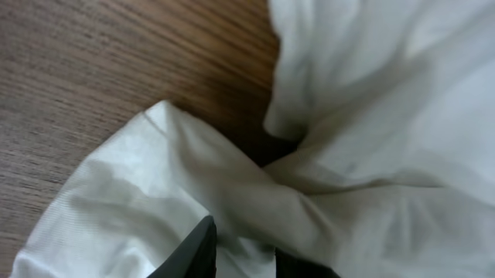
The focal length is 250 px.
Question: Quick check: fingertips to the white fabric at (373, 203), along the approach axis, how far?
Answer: 0.02 m

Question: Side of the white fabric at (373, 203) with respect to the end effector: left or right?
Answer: Right

